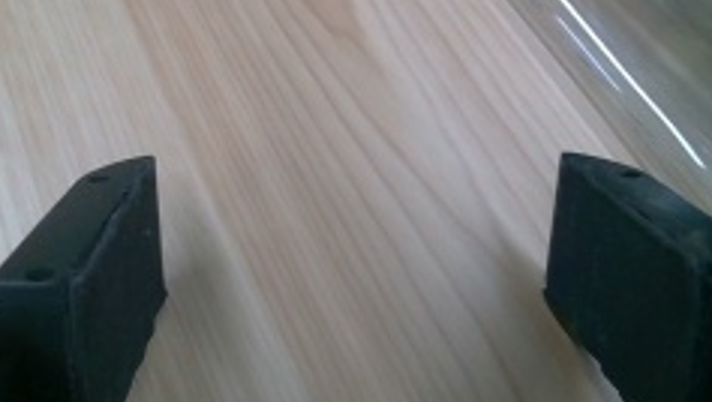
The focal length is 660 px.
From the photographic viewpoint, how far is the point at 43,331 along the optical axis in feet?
0.199

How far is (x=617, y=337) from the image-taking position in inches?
3.14

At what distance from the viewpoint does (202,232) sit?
0.110 meters

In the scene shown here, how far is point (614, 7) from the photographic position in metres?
0.138

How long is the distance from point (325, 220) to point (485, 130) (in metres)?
0.035

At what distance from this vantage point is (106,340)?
6.9 cm

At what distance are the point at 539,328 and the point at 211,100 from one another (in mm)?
70

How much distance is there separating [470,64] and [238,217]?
0.180 ft

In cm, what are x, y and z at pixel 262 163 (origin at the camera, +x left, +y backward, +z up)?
(1.7, -11.6, 0.7)

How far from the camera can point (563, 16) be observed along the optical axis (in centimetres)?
13.6

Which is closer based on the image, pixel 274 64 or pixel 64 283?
pixel 64 283

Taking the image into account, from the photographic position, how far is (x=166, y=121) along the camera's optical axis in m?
0.119

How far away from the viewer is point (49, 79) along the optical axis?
12.1 centimetres

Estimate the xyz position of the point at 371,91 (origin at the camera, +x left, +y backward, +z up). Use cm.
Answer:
(-0.3, -12.5, 2.1)

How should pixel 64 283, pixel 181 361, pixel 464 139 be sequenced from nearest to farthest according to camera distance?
pixel 64 283, pixel 181 361, pixel 464 139

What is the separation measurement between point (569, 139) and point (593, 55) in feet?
0.070

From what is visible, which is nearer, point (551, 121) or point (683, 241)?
point (683, 241)

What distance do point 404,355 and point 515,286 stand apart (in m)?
0.022

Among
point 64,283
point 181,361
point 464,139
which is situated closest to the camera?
point 64,283

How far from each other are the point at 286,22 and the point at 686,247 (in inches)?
3.46

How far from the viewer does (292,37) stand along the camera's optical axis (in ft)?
0.425

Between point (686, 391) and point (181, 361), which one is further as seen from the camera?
point (181, 361)

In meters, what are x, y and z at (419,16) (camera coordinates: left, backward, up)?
(-0.013, -0.134, 0.038)
